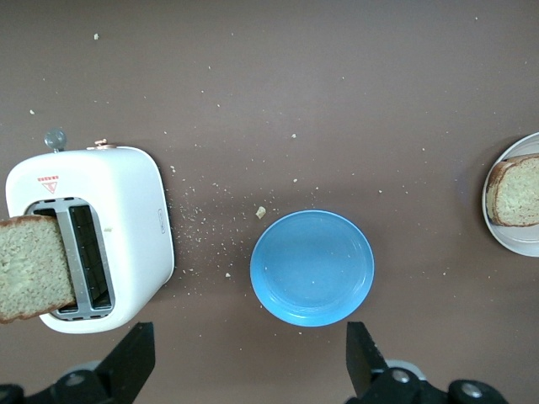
1. which direction in depth does the bread slice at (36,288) travel to get to the blue plate at (312,260): farther from the camera or closer to it? Answer in JSON.
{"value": "farther"}
2. If the robot picked up the toaster, would it need to carry it left or right to reach the blue plate at (312,260)? Answer in JSON.
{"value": "right"}
3. Does the blue plate at (312,260) measure over 10 centimeters across? Answer in JSON.
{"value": true}
4. which direction does the blue plate at (312,260) need to be dragged to reach the bread slice, right or left? Answer in JSON.
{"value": "left"}
5. For the toaster to reach the blue plate at (312,260), which depth direction relative to the camera is needed: farther or closer? Answer in JSON.
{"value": "farther"}
6. The toaster is the goal: which vertical direction on screen gets the bread slice there? Answer in JSON.
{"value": "up"}
